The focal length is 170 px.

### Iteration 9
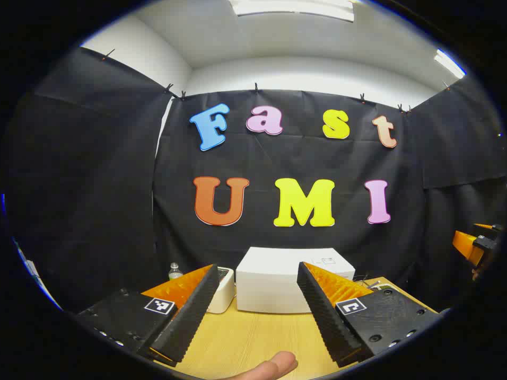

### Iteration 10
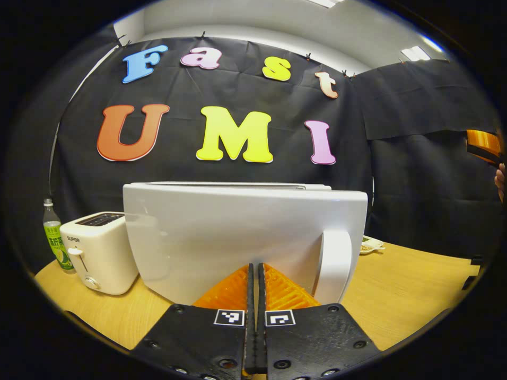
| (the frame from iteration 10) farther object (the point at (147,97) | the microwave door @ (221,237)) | point at (147,97) |
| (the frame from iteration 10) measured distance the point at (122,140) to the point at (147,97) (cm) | 27 |
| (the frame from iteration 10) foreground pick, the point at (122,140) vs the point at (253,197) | point at (253,197) |
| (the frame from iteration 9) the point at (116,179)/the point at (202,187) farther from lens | point at (202,187) |
